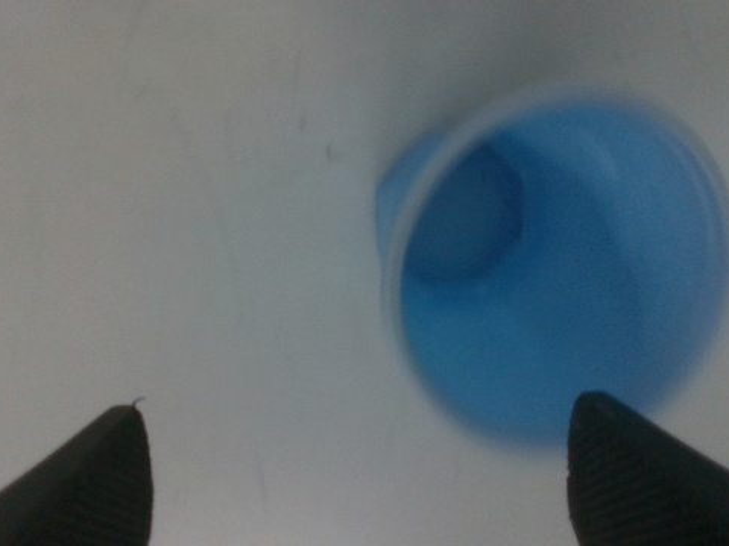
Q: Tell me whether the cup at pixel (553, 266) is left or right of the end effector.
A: Right.
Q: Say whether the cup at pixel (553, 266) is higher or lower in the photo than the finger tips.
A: Higher.
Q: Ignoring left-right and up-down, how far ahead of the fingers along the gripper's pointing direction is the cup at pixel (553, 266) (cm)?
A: 9.0 cm.
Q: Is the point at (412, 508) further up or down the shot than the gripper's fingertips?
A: Down.
